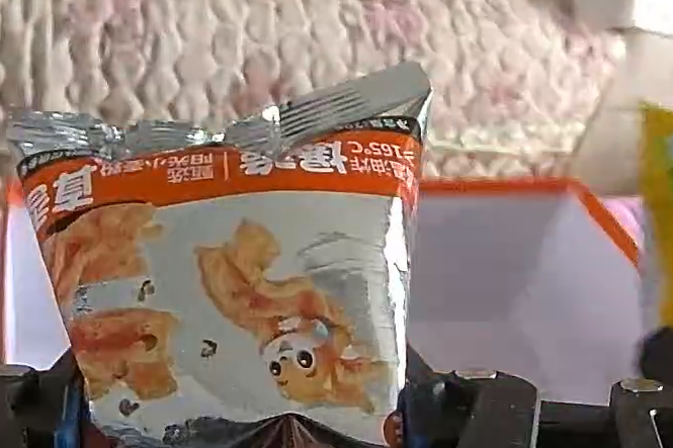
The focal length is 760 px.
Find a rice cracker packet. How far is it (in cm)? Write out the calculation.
Location: (230, 279)
Endpoints: (71, 342), (407, 298)
Span in the image = √((407 - 71)² + (342 - 298)²) = 339 px
True span ≈ 5.1 cm
Depth = focal length · true span / span in the image = 760 · 5.1 / 339 = 11.4 cm
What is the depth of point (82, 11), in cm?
72.5
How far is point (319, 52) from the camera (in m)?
0.803
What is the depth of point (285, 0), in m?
0.810
